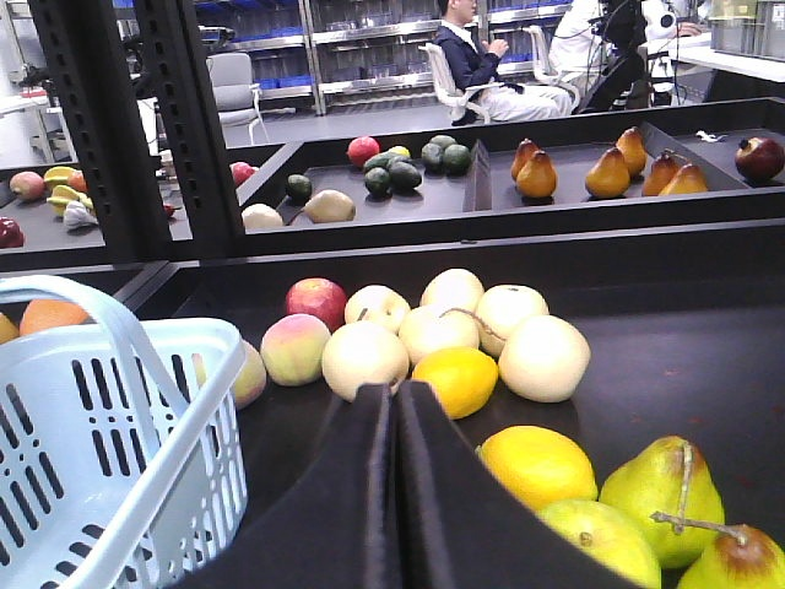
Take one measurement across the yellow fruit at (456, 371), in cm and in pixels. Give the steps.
Physical span ≈ 6.4 cm
Edge pixels: (437, 351), (485, 402)
Span in the image = √((485 − 437)² + (402 − 351)²) = 70 px
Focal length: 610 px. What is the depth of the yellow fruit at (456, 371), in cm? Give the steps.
Depth = focal length × physical span ÷ span in the image = 610 × 6.4 ÷ 70 = 55.8 cm
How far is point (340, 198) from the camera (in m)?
1.062
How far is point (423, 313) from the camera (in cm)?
63.7
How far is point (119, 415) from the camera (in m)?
0.495
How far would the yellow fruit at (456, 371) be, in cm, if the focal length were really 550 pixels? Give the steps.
Depth = focal length × physical span ÷ span in the image = 550 × 6.4 ÷ 70 = 50.3 cm
